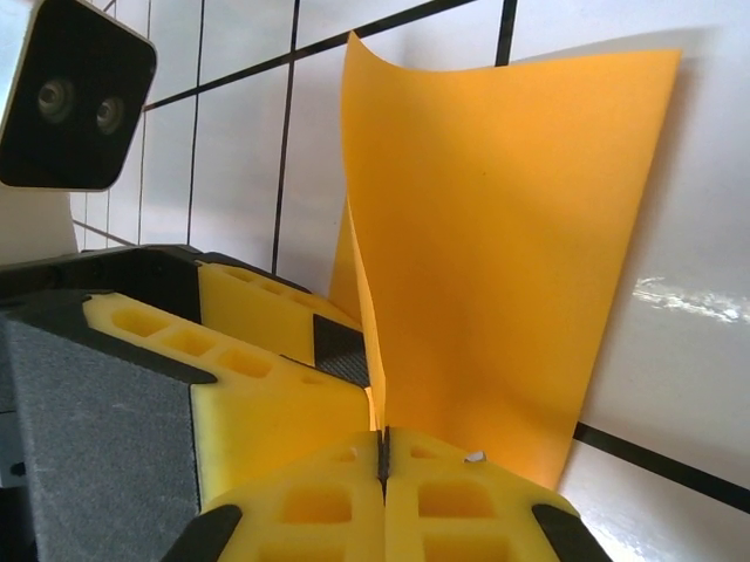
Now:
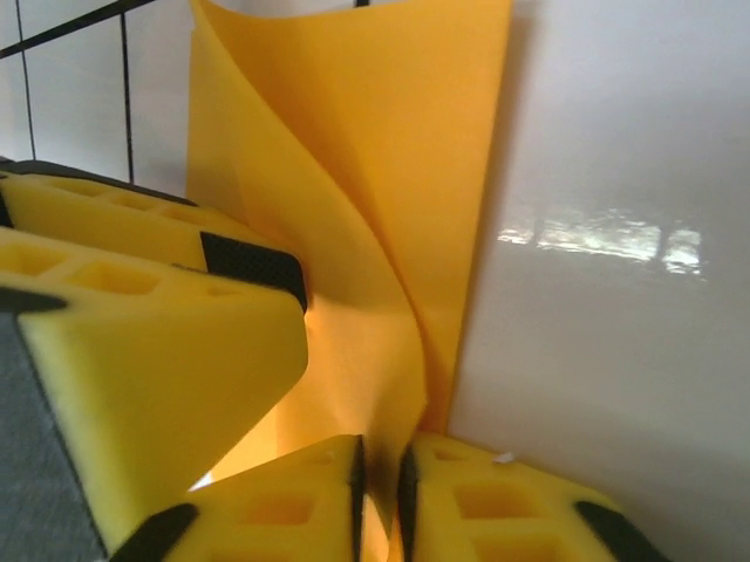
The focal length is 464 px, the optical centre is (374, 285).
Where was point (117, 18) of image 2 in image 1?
[285, 68]
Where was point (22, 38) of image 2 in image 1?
[198, 83]
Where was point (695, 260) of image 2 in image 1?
out of view
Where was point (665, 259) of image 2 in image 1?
out of view
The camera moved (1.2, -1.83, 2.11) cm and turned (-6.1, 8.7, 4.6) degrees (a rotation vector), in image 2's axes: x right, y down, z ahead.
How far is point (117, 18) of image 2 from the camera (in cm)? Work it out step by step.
Same point in image 1: (285, 68)
Lens distortion: small
With the camera's turn undone = (285, 68) rotated by (6.1, -8.7, -4.6) degrees = (180, 4)
Shift in x = 180 - 117 = 63 px
Pixels from centre = 180 - 374 = -194 px
Depth = (focal length * move right - pixels from centre * move ahead) / shift = (464 * 1.2 - (-194) * 2.11) / 63 = (556.8 - (-409.34)) / 63 = 966.14 / 63 = 15.3 cm
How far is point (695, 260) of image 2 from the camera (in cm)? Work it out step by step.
Same point in image 1: out of view, so can't triangulate
Depth by eye ~ 5.9 cm
